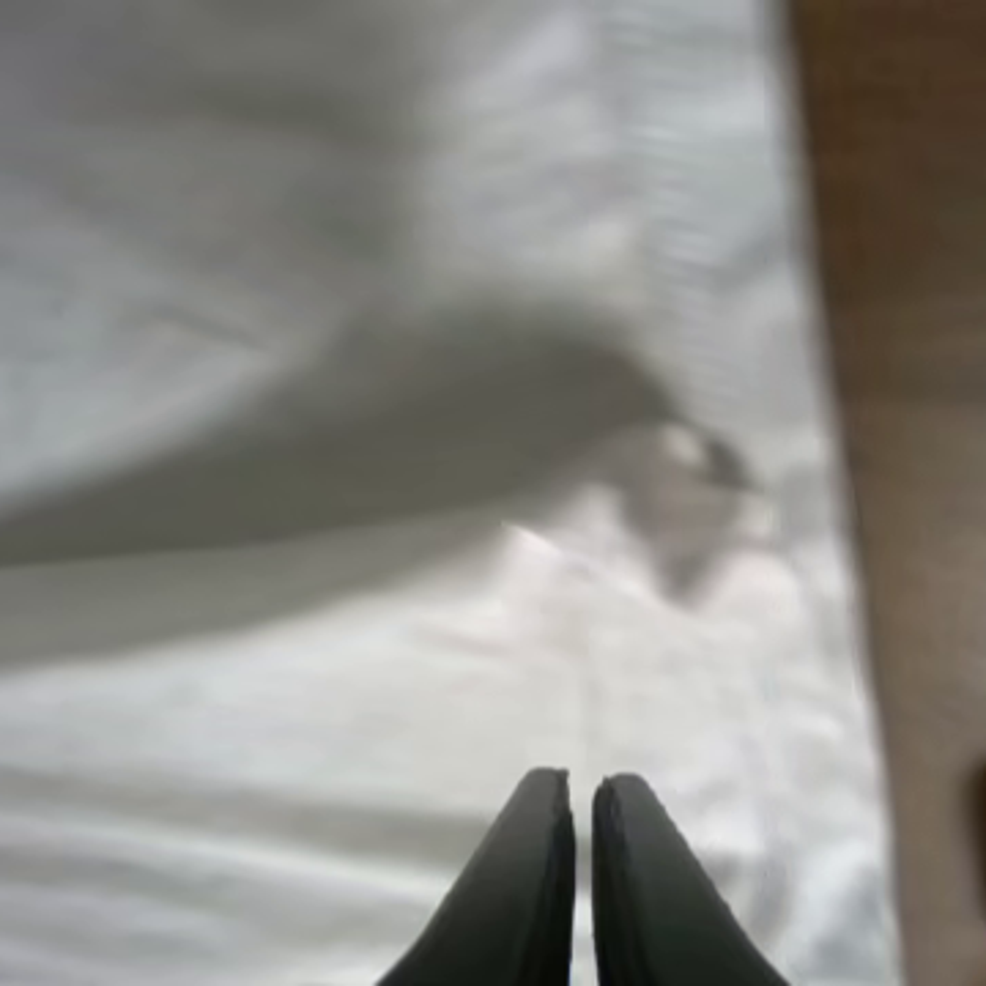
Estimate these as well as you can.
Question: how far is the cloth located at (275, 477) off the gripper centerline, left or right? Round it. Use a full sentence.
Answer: Seen from the wrist camera, the cloth located at (275, 477) is offset from the fingertips by 6 cm left.

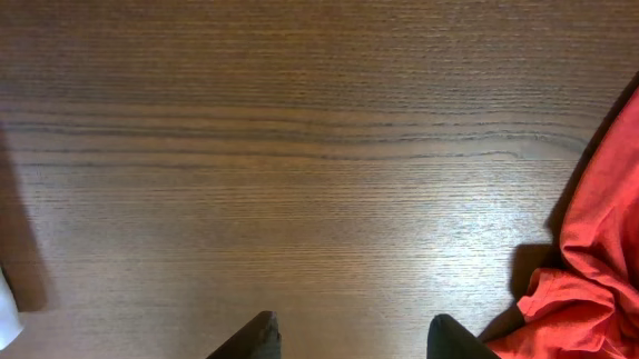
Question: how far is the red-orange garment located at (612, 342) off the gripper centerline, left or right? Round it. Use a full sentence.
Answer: Seen from the wrist camera, the red-orange garment is offset from the fingertips by 18 cm right.

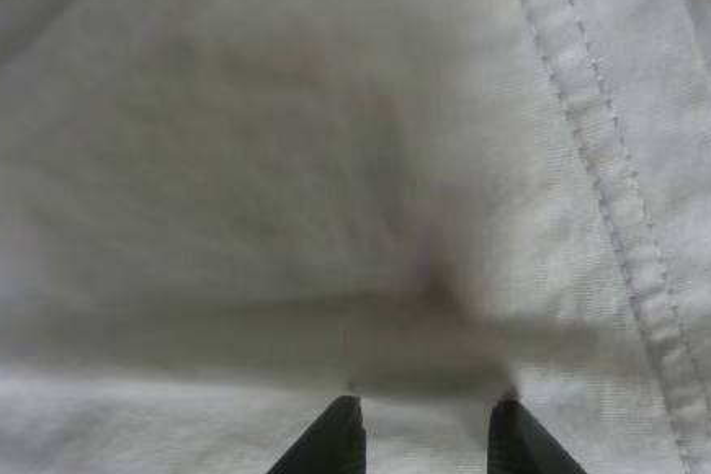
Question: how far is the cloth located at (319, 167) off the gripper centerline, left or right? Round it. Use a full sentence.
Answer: Seen from the wrist camera, the cloth located at (319, 167) is offset from the fingertips by 2 cm left.

